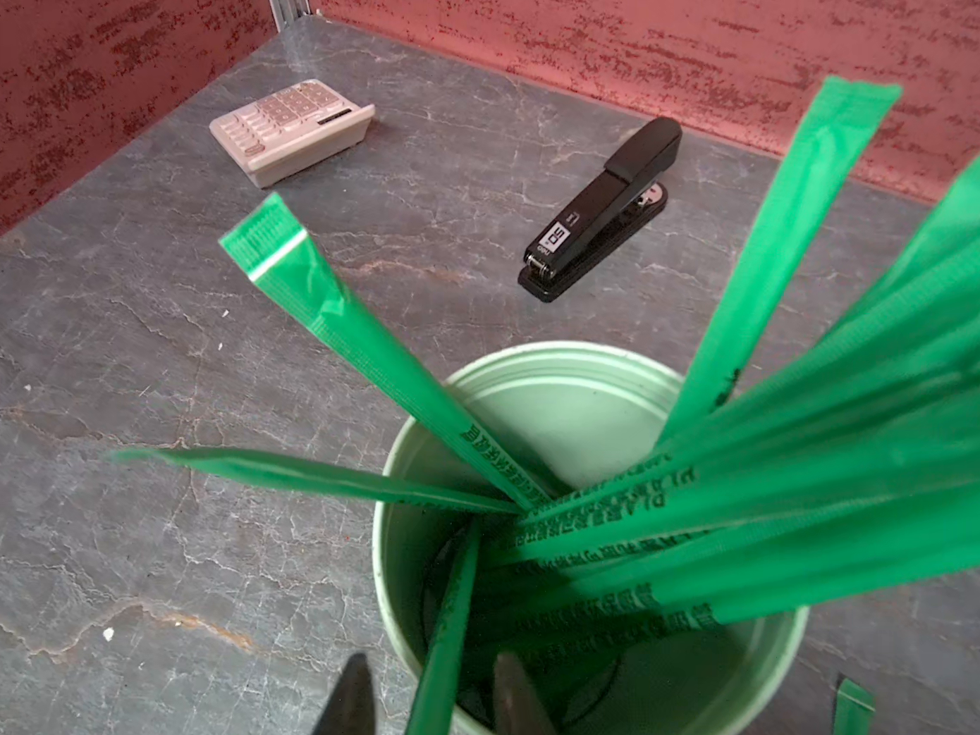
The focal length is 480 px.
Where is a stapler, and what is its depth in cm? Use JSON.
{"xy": [623, 198], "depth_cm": 33.9}
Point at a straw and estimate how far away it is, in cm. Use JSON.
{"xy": [271, 244], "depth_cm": 8.8}
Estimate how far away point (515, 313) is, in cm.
34.8
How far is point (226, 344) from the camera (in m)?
0.348
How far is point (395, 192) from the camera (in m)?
0.415
